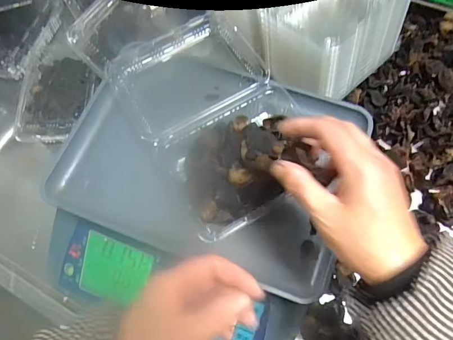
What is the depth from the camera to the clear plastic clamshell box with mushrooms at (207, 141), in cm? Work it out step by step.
Opposite edges: (162, 34), (268, 211)
True size across the line of sight ≈ 24.4 cm
Size in the image = √((268 - 162)² + (211 - 34)²) = 206 px
Focal length ≈ 380 px
Distance from the camera = focal length · true size / size in the image = 380 · 24.4 / 206 = 45.0 cm
